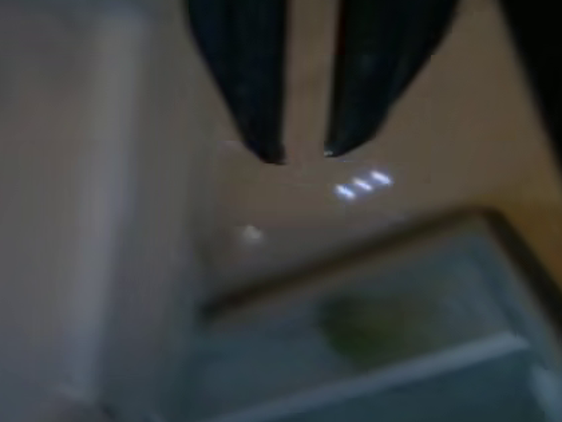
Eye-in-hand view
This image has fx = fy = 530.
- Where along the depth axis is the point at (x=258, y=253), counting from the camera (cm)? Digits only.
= 83.6
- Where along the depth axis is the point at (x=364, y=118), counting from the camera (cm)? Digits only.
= 8.8
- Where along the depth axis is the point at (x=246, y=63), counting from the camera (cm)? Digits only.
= 8.1
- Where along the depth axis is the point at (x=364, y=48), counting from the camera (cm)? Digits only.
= 7.7
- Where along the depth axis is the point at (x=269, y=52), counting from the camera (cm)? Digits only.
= 8.1
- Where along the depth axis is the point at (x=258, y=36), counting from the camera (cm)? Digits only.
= 7.9
